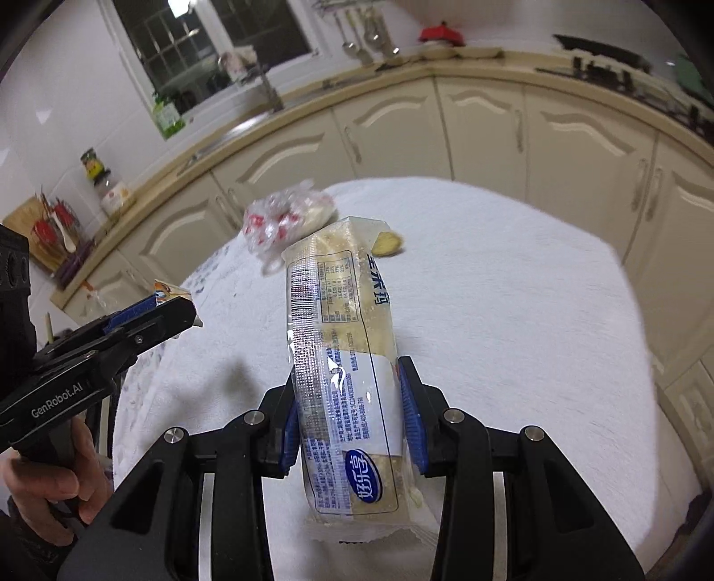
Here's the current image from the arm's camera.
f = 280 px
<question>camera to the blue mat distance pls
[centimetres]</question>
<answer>I can't spot any blue mat.</answer>
<question>What's the distance to the spot at (533, 283) from the camera position, in centimetres?</question>
<answer>16.7cm</answer>
